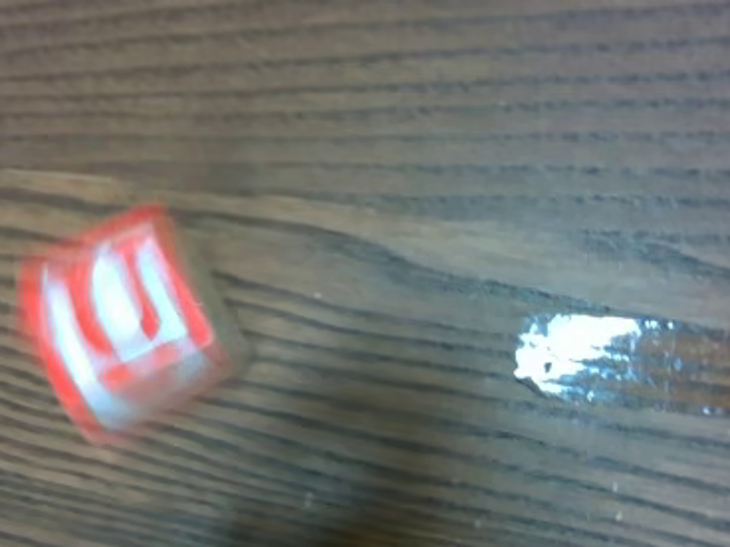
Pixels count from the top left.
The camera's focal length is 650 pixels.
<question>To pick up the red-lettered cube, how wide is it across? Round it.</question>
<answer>Something like 4 centimeters.</answer>
